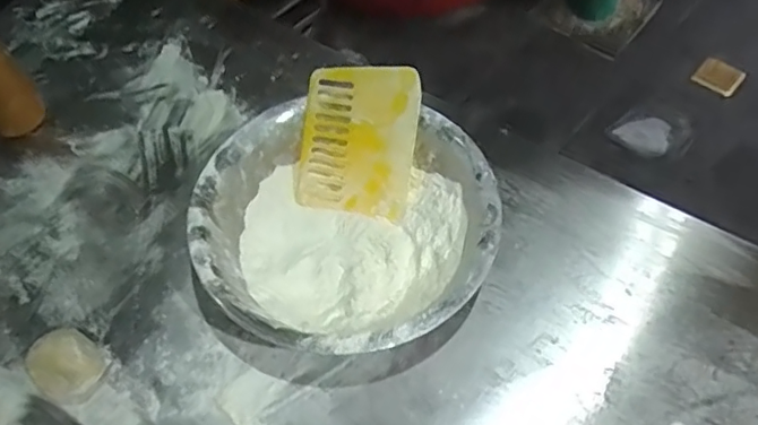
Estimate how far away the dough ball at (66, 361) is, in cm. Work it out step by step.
Edges: (34, 341), (95, 389)
True size ≈ 7.0 cm
Size in pixels = √((95 - 34)² + (389 - 341)²) = 78 px
Focal length ≈ 640 px
Depth = focal length · true size / size in pixels = 640 · 7.0 / 78 = 57.4 cm
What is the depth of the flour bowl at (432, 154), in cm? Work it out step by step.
Edges: (187, 225), (501, 225)
True size ≈ 30.6 cm
Size in pixels = 501 - 187 = 314 px
Depth = focal length · true size / size in pixels = 640 · 30.6 / 314 = 62.4 cm
